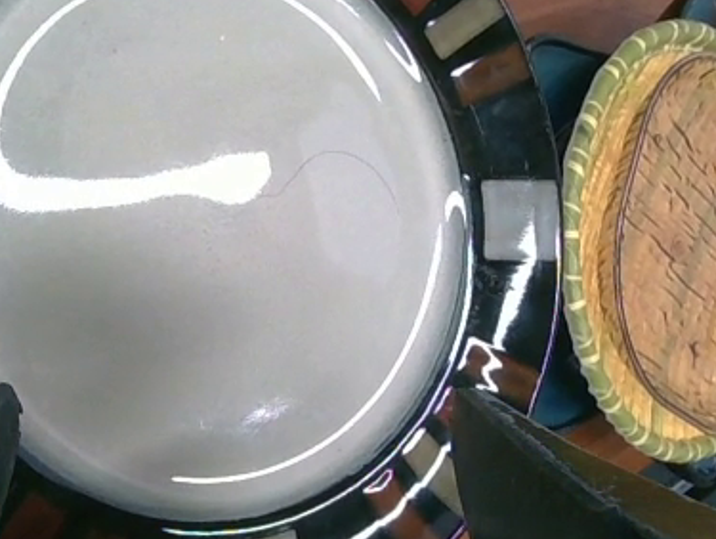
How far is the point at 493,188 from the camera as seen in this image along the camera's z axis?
9.63 inches

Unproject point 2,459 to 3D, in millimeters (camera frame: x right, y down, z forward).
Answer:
(-66, 35, 131)

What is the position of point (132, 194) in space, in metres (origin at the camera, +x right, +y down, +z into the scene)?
(-0.056, -0.019, 0.181)

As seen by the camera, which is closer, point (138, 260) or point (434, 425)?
point (138, 260)

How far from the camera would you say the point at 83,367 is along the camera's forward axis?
0.170 meters

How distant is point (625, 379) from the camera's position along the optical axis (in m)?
0.292

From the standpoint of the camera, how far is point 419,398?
0.752 ft

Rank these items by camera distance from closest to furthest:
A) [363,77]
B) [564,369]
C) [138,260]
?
[138,260]
[363,77]
[564,369]

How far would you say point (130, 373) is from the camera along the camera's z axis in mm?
178

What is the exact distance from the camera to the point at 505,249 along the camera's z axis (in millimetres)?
245

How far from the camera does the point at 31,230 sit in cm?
16.4

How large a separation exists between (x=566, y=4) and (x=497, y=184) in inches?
5.63

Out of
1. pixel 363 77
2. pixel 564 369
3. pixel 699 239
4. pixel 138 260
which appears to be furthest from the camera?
pixel 699 239

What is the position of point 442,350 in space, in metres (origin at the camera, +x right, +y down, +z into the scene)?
(0.025, 0.025, 0.235)

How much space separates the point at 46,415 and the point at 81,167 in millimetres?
59

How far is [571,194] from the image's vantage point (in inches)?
10.43

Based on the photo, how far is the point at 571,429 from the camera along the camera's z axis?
0.292 meters

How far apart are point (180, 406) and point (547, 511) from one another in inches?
4.32

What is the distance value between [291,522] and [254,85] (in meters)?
0.119

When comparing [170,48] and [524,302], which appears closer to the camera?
[170,48]

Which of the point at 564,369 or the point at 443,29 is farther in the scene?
the point at 564,369

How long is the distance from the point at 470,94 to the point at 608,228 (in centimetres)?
7.6

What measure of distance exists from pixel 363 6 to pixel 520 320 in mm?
108
